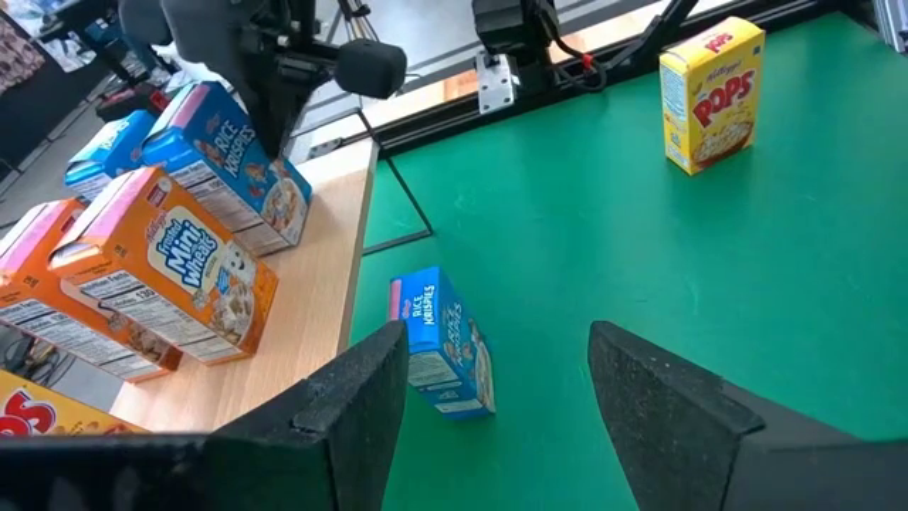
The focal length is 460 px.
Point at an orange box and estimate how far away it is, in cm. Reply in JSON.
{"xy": [46, 307], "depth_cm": 27.5}
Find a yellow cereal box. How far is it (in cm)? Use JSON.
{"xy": [711, 66], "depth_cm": 39.2}
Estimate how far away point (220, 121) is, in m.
0.34
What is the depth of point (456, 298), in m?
0.36
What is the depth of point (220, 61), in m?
0.28
